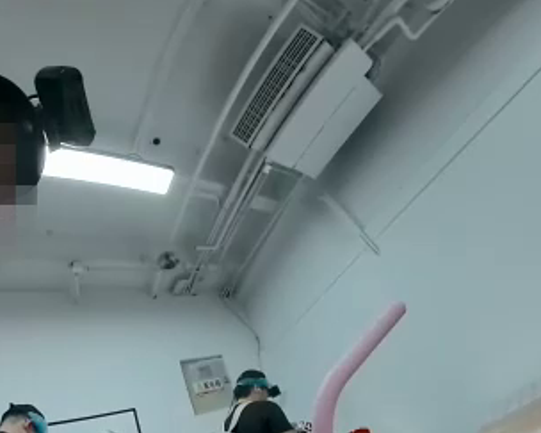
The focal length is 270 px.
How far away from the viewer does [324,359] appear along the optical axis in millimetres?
1730

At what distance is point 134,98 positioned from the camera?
165.4 cm

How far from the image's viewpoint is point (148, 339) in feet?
6.198

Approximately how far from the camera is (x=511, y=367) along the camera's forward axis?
0.841 m

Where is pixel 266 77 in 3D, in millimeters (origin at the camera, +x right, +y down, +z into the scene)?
(-42, -776, 1533)

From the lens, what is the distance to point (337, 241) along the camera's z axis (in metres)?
1.883

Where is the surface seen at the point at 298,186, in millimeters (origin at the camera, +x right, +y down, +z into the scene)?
(207, -235, 2118)

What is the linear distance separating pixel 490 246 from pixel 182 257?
7.165 feet

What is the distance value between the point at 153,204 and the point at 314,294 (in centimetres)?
135.4

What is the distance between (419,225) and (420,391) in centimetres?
101.2

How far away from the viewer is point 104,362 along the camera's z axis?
5.272 ft

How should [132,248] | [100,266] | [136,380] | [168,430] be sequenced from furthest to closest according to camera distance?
1. [132,248]
2. [100,266]
3. [136,380]
4. [168,430]

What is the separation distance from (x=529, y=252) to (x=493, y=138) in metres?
0.672

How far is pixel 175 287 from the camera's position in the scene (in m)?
2.271

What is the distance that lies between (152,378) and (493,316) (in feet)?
7.384

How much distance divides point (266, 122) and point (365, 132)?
761mm

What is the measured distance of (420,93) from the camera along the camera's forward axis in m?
1.648

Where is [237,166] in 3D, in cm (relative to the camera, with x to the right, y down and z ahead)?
(-24.7, -37.5, 211.9)

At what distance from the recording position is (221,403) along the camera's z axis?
5.683ft

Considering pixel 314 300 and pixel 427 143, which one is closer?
pixel 427 143

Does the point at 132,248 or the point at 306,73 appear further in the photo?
the point at 132,248

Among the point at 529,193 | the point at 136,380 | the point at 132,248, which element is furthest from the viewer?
the point at 132,248

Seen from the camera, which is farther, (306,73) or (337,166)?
(337,166)
